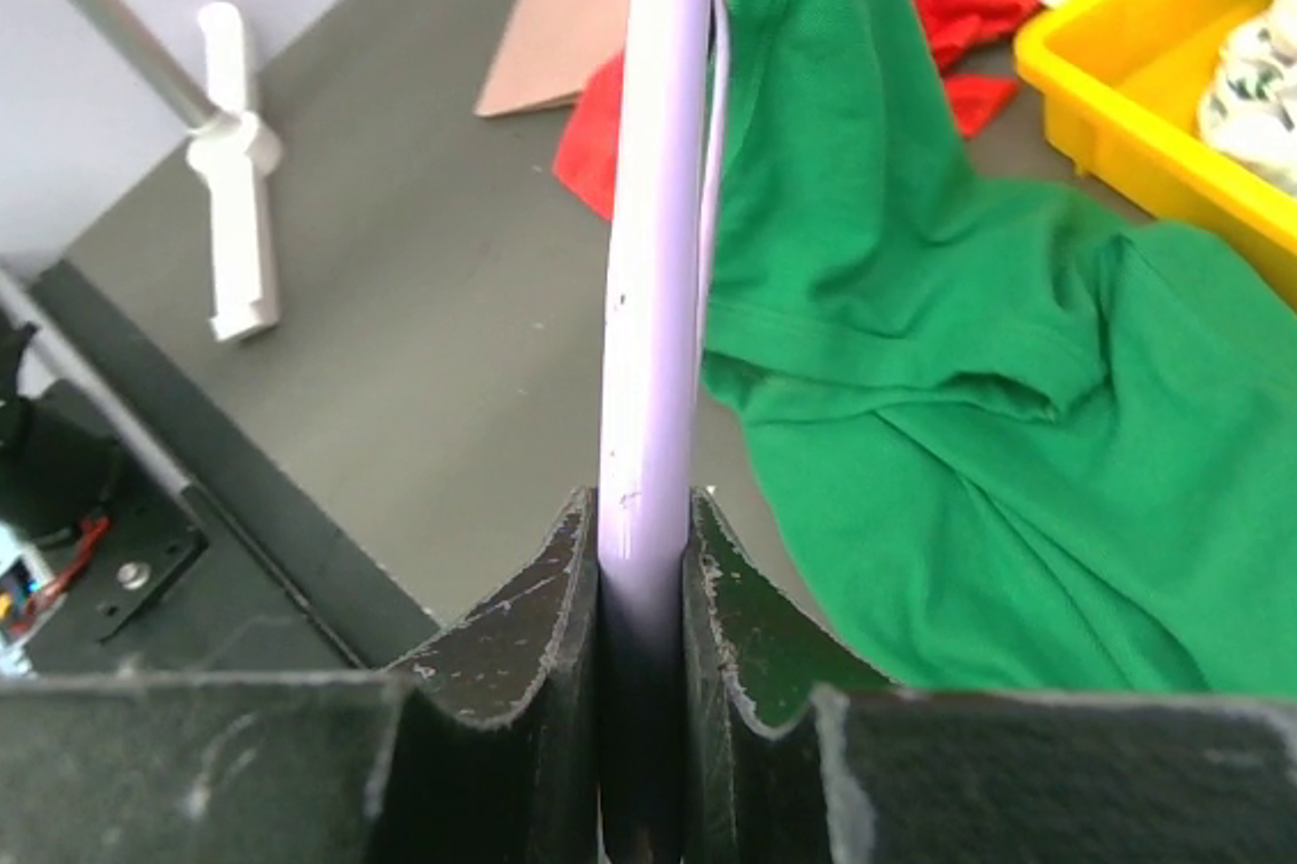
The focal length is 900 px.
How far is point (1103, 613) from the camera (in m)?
0.299
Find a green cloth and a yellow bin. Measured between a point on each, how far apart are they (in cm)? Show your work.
Green cloth: pixel (1059, 457), depth ≈ 34.1 cm
Yellow bin: pixel (1119, 60), depth ≈ 42.8 cm
Offset across the image ≈ 19.5 cm
Depth offset = 42.8 − 34.1 = 8.7 cm
Total distance = √(offset across the image² + depth offset²) = √(19.5² + 8.7²) = 21.4 cm
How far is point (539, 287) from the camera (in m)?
0.492
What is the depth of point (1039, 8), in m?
0.471
